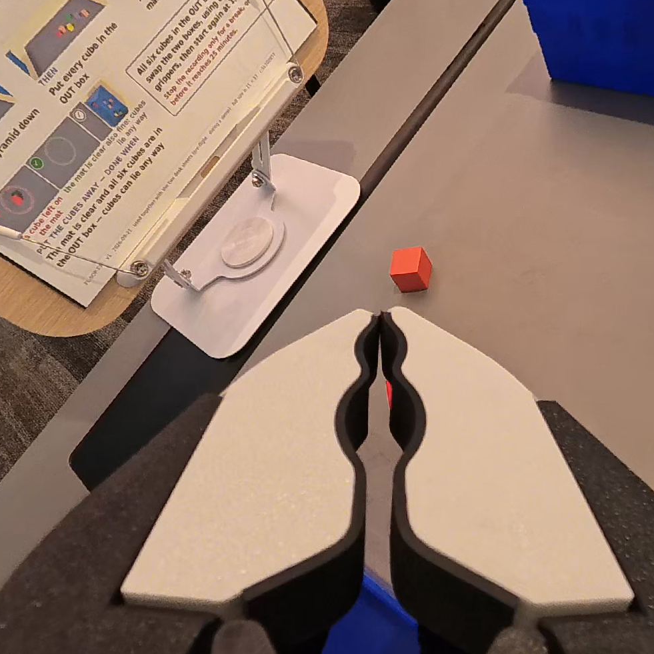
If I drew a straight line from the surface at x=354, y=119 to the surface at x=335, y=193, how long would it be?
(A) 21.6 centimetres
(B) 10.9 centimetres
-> B
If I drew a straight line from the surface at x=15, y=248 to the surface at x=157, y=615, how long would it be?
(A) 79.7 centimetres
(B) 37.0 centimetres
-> B
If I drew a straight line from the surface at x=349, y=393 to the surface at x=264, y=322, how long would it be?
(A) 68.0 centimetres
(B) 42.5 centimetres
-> B
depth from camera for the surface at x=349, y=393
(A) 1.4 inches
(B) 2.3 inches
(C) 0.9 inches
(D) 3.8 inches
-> D
